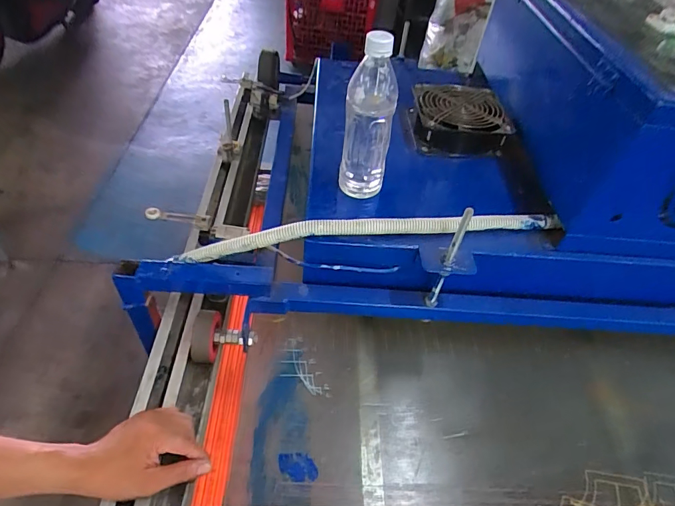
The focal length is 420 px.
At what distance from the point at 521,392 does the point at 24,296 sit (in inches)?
66.06

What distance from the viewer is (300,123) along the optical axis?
1.046m

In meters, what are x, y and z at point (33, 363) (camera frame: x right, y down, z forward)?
(-1.018, 0.370, 1.396)

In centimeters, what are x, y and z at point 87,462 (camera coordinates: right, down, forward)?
(-24.8, 20.8, 41.4)

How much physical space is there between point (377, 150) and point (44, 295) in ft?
4.977

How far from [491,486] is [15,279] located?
1.726 m

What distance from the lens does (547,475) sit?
524 millimetres

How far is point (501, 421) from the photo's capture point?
0.562 m

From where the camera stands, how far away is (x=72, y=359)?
1415 mm

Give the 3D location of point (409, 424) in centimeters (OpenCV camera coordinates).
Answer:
(9.5, 22.7, 55.0)

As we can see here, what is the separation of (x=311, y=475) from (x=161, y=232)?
1596mm

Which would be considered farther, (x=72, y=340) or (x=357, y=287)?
(x=72, y=340)

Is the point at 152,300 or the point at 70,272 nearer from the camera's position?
the point at 152,300

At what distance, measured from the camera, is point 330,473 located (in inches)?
19.94

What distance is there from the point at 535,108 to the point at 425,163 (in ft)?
0.649

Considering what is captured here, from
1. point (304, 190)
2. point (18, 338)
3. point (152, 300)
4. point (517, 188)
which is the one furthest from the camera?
point (18, 338)

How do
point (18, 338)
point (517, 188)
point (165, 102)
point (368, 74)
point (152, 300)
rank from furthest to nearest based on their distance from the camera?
point (165, 102), point (18, 338), point (517, 188), point (152, 300), point (368, 74)

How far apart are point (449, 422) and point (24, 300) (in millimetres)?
1596

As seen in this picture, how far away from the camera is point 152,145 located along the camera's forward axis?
2232 mm

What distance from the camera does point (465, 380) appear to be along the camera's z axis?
596 millimetres

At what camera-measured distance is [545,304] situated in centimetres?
60.4

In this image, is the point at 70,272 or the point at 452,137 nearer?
the point at 452,137

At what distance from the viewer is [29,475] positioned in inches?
15.07
